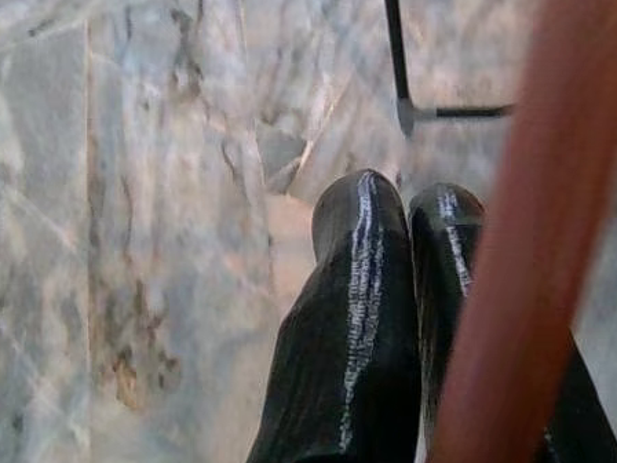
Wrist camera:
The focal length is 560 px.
Report the depth value at the pink bar.
Answer:
7.4 centimeters.
